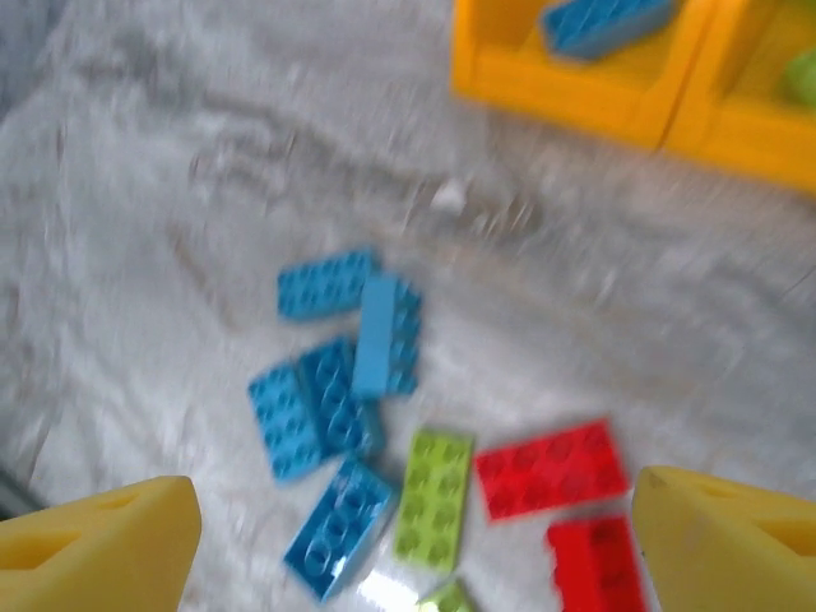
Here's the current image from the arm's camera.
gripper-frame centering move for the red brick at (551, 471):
6 cm to the right; 9 cm down
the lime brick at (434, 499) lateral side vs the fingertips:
right
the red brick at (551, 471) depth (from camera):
22 cm
